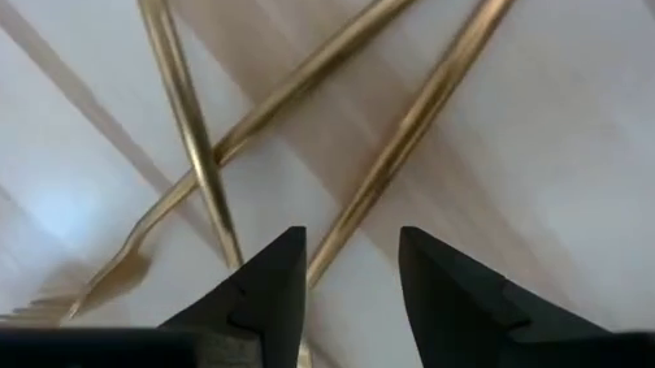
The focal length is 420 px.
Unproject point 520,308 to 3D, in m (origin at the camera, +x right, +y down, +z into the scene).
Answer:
(0.030, 0.019, 0.066)

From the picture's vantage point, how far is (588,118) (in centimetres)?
11.0

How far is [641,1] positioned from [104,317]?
0.646 ft

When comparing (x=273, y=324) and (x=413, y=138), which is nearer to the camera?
(x=273, y=324)

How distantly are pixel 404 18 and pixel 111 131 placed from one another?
0.09 metres

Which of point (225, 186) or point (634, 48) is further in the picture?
point (225, 186)

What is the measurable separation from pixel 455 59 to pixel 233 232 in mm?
84

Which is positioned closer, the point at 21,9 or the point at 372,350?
the point at 21,9

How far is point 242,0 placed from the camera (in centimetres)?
10.8

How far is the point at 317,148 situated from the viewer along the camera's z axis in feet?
0.40

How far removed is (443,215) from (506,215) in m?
0.02

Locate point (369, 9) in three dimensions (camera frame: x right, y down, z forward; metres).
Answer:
(0.011, -0.044, 0.105)

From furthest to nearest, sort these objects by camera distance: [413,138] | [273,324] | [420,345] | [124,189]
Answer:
[124,189]
[413,138]
[420,345]
[273,324]

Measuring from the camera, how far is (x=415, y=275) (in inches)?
3.67

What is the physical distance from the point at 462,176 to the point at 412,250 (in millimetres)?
37

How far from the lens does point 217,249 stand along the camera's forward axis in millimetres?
143

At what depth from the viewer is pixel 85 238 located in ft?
0.49

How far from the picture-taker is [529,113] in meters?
0.11

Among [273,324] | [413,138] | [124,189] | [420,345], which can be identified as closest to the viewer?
[273,324]

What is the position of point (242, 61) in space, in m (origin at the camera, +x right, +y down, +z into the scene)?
(-0.024, -0.034, 0.115)

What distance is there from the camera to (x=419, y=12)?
104mm

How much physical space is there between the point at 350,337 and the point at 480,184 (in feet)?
0.23

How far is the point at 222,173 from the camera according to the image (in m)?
0.13
